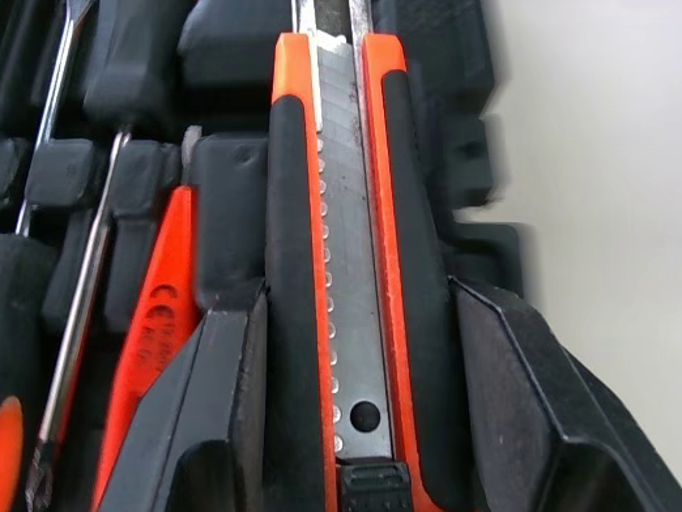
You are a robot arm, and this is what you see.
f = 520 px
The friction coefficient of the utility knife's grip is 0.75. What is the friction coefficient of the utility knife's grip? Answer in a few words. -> 0.75
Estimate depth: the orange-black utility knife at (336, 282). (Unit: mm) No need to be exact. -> 111 mm.
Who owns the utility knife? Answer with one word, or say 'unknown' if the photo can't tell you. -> Unknown
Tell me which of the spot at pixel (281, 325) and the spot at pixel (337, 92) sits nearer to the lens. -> The spot at pixel (281, 325).
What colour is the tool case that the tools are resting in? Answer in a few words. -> Black
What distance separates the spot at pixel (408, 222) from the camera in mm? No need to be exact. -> 108 mm.
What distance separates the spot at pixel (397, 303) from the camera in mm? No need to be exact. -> 104 mm.
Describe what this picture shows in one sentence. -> A snap-off utility knife with an orange and black body sits between two dark gripper jaws, above a black tool case holding screwdrivers and other tools on a pale surface.
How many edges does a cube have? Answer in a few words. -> 12 edges
